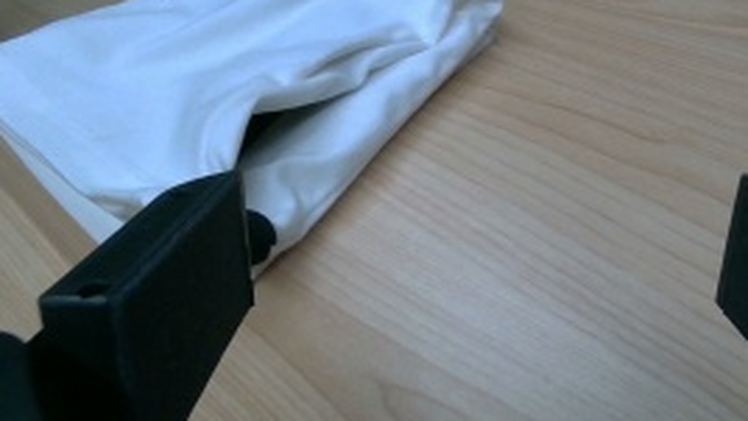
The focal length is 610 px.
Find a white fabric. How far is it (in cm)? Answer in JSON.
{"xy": [319, 32], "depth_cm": 24.4}
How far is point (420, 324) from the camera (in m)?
0.172
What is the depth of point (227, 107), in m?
0.183
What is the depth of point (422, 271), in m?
0.185
